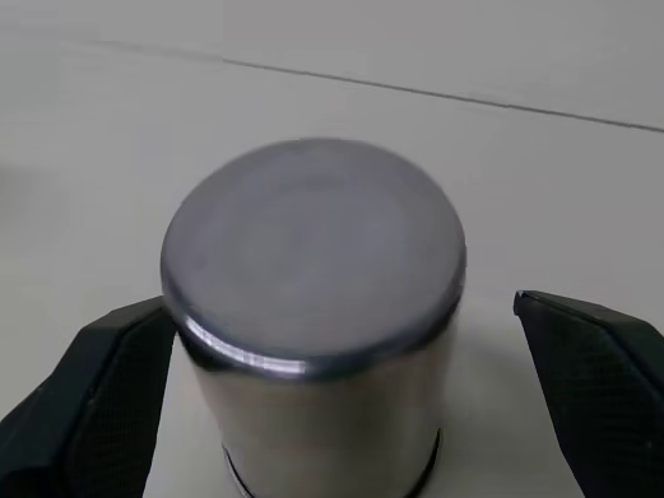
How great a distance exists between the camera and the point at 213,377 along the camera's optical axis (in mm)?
82

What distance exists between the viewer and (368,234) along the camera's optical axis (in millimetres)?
86

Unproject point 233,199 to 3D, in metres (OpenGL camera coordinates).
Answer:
(-0.018, 0.009, -0.092)

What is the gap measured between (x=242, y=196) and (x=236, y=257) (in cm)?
1.4

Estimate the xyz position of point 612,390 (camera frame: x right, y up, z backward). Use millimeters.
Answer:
(40, -20, -73)

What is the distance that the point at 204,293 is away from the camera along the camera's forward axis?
0.264 ft

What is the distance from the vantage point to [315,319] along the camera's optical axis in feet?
0.251

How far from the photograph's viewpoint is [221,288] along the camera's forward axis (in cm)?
8.1

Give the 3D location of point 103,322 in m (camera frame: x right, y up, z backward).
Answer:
(-0.035, -0.011, -0.074)

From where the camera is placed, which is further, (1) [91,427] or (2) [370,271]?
(2) [370,271]

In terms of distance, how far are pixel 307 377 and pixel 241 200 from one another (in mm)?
36

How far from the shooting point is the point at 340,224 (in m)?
0.087

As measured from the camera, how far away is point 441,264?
85 millimetres

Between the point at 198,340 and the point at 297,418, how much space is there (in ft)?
0.067

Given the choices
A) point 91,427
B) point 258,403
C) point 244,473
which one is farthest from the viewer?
point 244,473

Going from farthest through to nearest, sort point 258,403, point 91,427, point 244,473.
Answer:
point 244,473
point 258,403
point 91,427

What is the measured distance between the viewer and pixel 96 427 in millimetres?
60

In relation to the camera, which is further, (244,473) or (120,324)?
(244,473)

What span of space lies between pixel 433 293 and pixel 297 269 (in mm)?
22

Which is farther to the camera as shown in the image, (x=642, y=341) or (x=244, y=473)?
(x=244, y=473)

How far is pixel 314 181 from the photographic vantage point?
0.306ft
